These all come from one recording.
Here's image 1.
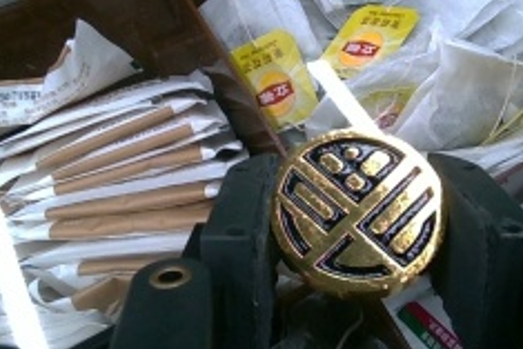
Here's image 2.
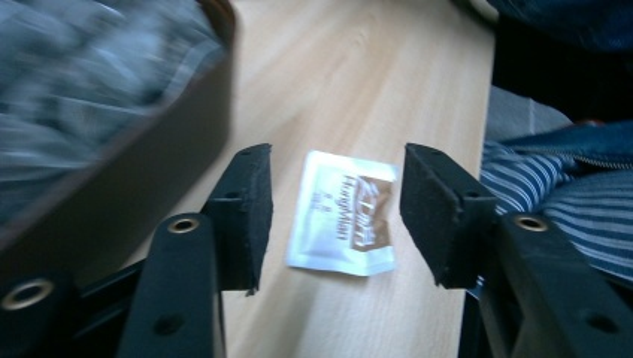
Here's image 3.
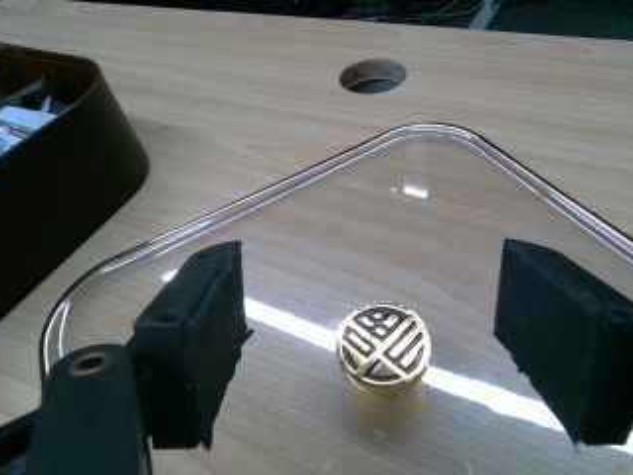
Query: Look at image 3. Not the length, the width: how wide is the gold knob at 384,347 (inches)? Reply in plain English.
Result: The estimated width of the gold knob at 384,347 is 1.3 inches.
